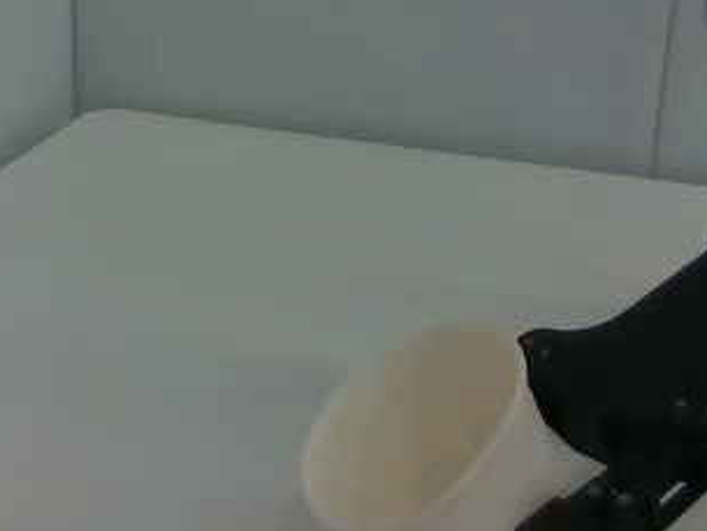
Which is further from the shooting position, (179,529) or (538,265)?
(538,265)

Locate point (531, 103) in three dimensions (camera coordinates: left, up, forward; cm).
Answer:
(-11.3, 10.4, 92.1)

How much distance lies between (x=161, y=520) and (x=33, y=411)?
0.096 metres

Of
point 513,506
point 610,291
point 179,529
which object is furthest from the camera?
point 610,291

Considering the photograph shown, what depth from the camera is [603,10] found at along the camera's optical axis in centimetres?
88.6

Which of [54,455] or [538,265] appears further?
[538,265]

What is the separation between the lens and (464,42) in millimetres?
915

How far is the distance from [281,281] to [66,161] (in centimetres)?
22.0

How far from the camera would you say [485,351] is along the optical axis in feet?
1.550

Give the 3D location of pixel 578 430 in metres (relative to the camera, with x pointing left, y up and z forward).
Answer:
(-0.068, -0.050, 0.451)

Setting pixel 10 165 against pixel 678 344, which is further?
pixel 10 165

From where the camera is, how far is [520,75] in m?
0.915

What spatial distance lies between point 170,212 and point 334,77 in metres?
0.190

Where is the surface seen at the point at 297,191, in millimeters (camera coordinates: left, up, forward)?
(33, 45, 859)

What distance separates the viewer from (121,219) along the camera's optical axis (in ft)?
2.603

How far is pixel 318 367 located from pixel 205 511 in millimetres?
132

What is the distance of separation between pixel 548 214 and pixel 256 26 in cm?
23.8

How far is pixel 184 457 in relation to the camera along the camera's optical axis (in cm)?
56.1

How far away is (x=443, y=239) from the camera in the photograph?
80.2 cm

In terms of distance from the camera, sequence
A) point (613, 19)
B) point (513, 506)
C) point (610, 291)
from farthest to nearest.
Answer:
1. point (613, 19)
2. point (610, 291)
3. point (513, 506)

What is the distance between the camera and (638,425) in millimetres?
445

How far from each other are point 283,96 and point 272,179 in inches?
4.18

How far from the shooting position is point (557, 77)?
0.910m
